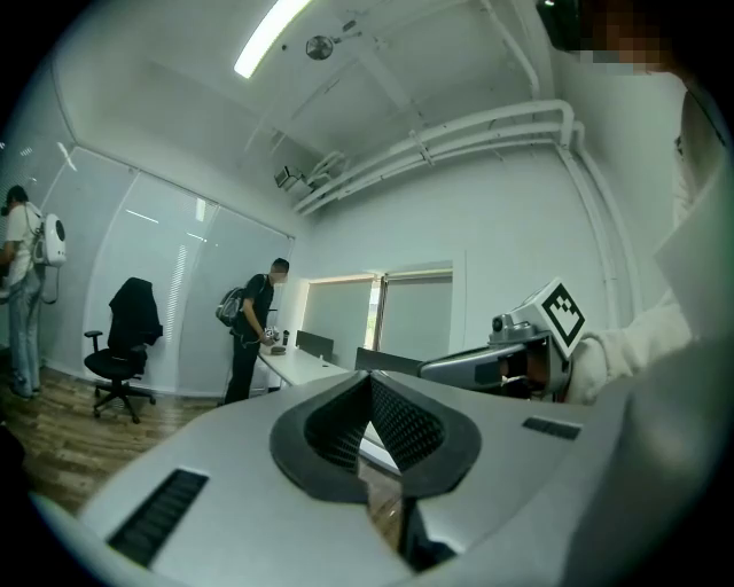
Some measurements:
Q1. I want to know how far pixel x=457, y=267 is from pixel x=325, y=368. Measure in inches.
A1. I get 55.8 in.

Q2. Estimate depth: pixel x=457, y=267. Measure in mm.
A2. It's about 1229 mm away.

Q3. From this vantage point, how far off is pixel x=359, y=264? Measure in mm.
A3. 1921 mm.

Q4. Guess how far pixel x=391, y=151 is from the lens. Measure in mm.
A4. That's 1416 mm.

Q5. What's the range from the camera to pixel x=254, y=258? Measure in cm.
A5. It's about 212.1 cm away.

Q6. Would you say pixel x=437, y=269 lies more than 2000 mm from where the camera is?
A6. Nope.

